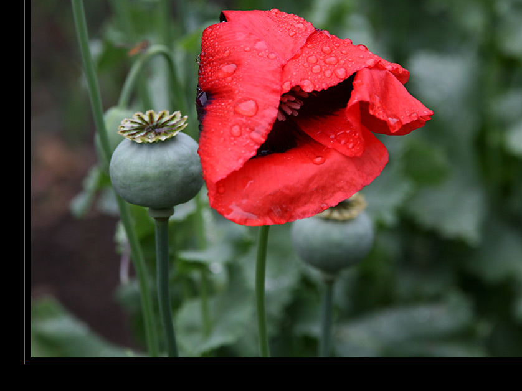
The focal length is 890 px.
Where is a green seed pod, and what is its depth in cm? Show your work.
Position in the image: (156, 161)
Edge pixels: (148, 111), (162, 207)
Apparent span = √((162 - 148)² + (207 - 111)²) = 97 px
Actual span ≈ 4.0 cm
Distance = focal length × actual span / apparent span = 890 × 4.0 / 97 = 36.7 cm
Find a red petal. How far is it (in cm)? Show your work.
Position in the image: (296, 182)
Edge pixels: (211, 205), (387, 157)
Apparent span = √((387 - 211)² + (205 - 157)²) = 182 px
Actual span ≈ 7.1 cm
Distance = focal length × actual span / apparent span = 890 × 7.1 / 182 = 34.7 cm
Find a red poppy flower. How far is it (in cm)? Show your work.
Position in the image: (292, 116)
Edge pixels: (200, 121), (428, 110)
Apparent span = √((428 - 200)² + (121 - 110)²) = 228 px
Actual span ≈ 9.1 cm
Distance = focal length × actual span / apparent span = 890 × 9.1 / 228 = 35.5 cm
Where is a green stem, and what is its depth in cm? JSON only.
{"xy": [103, 131], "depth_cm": 41.2}
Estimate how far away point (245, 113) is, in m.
0.34
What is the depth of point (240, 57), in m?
0.36
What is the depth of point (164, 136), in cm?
36.7
